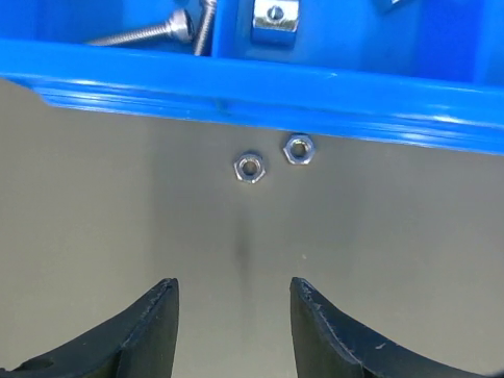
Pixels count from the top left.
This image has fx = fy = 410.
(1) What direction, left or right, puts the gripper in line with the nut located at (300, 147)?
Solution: Hmm, right.
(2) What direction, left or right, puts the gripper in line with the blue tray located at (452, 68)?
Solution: Hmm, right.
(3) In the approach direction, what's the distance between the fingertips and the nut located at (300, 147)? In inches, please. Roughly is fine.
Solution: 3 inches from the fingertips.
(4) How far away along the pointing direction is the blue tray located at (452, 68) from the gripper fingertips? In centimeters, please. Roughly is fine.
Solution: 9 centimeters forward.
